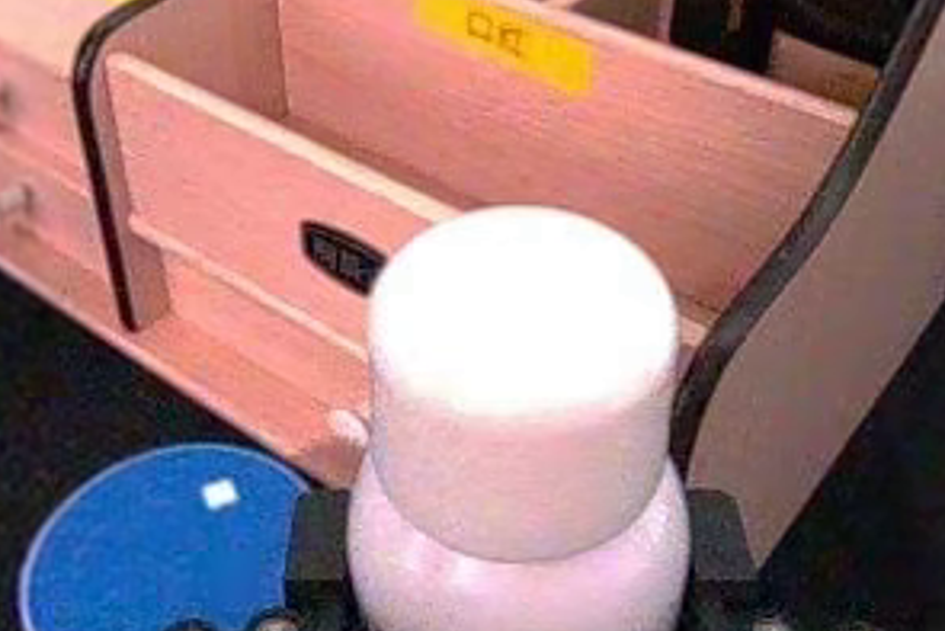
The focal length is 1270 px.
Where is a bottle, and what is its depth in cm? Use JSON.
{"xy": [517, 501], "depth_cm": 12.6}
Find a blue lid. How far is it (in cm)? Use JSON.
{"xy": [177, 539], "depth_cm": 22.3}
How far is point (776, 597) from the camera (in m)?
0.28
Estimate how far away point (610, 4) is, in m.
0.31
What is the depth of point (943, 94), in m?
0.26
